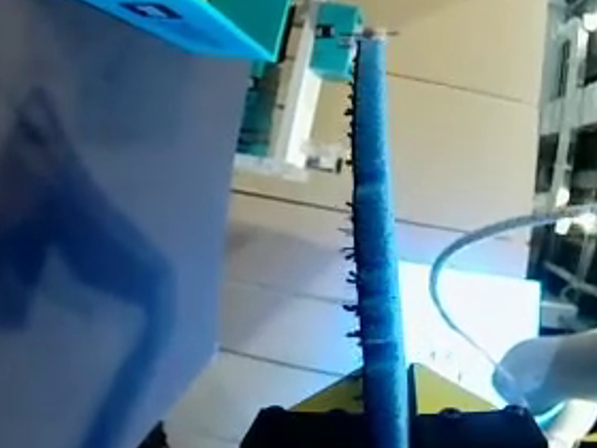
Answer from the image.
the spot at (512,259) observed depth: 2.08 m.
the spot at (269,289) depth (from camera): 2.27 m.
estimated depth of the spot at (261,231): 2.30 m.
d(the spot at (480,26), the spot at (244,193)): 1.60 m.
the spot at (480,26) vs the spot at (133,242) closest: The spot at (133,242).
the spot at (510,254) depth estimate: 2.09 m.
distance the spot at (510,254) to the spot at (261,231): 1.27 m.
